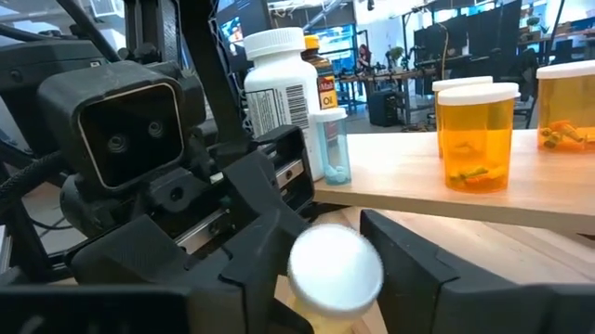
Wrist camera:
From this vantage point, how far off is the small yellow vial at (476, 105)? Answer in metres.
0.182
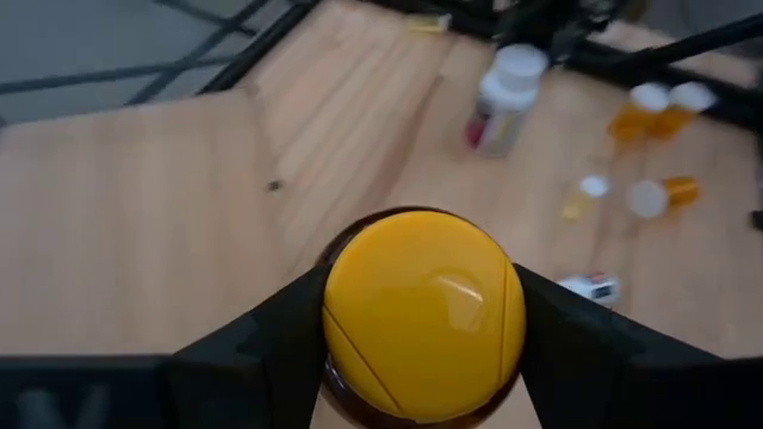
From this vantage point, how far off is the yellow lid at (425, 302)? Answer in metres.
0.086
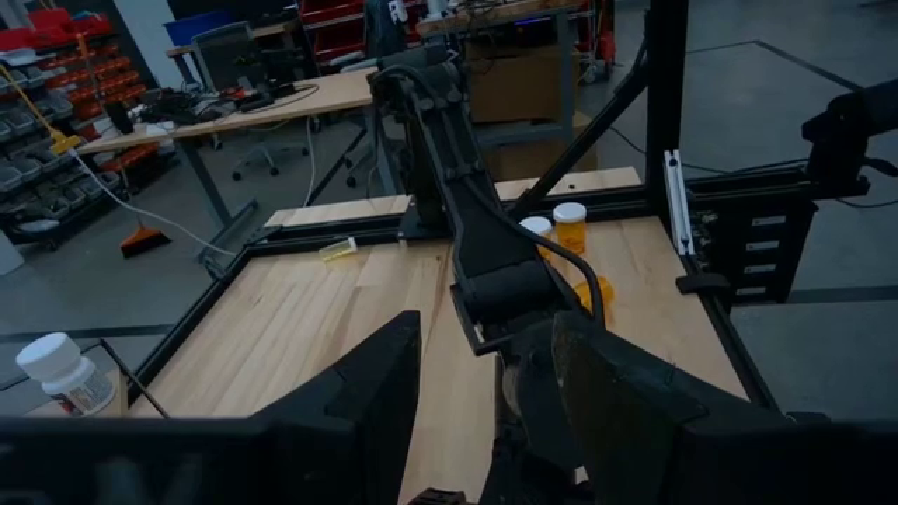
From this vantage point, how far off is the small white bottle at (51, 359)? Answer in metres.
0.335
